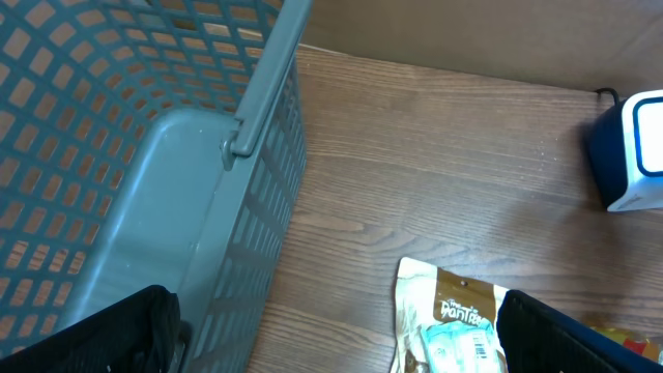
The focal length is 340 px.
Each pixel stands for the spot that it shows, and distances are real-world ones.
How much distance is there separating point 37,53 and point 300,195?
30.1cm

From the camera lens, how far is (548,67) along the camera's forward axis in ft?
1.475

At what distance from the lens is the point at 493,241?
414 mm

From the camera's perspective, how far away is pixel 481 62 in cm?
47.2

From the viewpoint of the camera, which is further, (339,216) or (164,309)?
(339,216)

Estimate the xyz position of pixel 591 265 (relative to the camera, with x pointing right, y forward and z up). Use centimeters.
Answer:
(30.7, 39.6, -9.3)

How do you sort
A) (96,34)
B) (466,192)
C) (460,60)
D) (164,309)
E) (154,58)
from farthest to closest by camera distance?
(460,60), (466,192), (154,58), (96,34), (164,309)

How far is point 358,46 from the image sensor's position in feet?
1.647

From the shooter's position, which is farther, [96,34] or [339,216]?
[339,216]

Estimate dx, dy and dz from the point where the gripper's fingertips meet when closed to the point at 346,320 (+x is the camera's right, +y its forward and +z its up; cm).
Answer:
(1.7, 30.5, -12.5)

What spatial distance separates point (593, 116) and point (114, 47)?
23.70 inches

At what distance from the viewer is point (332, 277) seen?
1.370 ft

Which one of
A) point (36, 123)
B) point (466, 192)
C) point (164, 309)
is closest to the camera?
point (164, 309)

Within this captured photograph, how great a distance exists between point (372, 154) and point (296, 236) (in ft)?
0.496

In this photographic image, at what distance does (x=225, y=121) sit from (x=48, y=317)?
1.003ft

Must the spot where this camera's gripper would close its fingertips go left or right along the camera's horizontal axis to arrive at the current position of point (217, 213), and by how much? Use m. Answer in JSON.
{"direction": "left", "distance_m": 0.055}

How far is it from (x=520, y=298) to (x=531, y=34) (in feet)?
1.429

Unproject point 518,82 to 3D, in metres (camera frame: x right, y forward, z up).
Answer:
(0.268, 0.482, 0.152)

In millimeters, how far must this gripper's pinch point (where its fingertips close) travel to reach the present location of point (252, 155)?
101

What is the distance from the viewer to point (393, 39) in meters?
0.475

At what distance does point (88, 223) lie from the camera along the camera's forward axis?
0.399 meters

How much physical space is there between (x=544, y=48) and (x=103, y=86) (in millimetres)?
528

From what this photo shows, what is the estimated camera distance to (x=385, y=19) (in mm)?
447

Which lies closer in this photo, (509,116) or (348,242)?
(348,242)

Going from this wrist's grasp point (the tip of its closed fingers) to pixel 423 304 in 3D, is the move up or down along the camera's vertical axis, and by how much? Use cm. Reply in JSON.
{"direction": "down", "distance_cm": 9.5}

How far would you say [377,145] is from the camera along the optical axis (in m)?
0.468

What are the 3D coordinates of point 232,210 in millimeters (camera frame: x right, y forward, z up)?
(-49, 163, -11)
